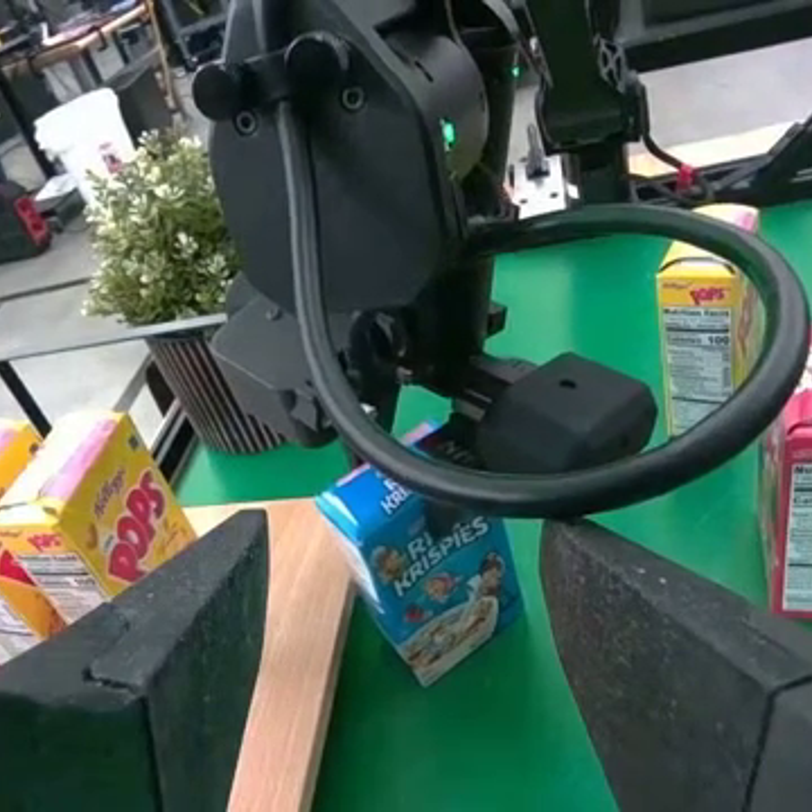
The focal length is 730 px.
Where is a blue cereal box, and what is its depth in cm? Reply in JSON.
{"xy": [427, 551], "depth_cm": 33.8}
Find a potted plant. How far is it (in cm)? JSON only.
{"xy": [161, 280], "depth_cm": 48.5}
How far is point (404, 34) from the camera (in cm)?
17.4
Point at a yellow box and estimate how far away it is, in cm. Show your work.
Pixel: (91, 522)
Edges: (17, 556), (152, 462)
Size in the image = √((152 - 17)² + (556 - 462)²) = 165 px
True size ≈ 7.8 cm
Depth = focal length · true size / size in the image = 730 · 7.8 / 165 = 34.5 cm
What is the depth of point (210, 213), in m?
0.49
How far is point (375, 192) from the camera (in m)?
0.17
